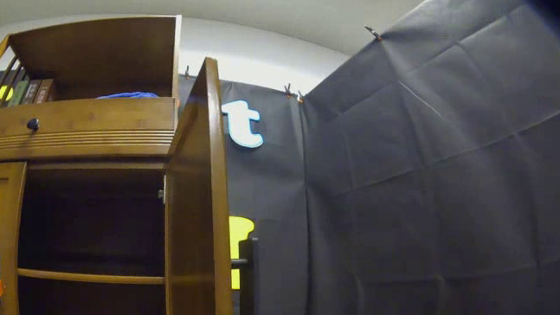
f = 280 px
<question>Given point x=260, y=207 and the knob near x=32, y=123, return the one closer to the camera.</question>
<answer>The knob near x=32, y=123.</answer>
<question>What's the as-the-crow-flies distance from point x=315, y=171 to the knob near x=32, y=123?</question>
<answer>~1122 millimetres.</answer>
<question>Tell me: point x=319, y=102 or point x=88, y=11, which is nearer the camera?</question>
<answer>Point x=319, y=102.</answer>
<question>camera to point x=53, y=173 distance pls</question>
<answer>~406 millimetres.</answer>
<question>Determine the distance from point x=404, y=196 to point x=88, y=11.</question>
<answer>~2618 millimetres.</answer>
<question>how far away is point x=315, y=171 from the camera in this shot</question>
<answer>~1291 millimetres.</answer>
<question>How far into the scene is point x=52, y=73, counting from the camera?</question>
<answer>~746 millimetres.</answer>
